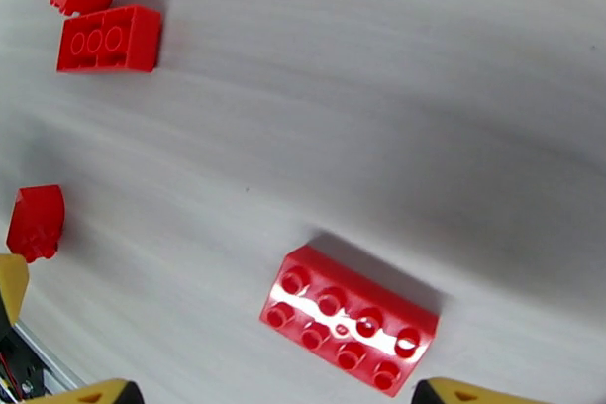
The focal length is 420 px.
Set the gripper width for the red lego at 327,308: how wide is it (millimetres)? Return JSON. -> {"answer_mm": 34}
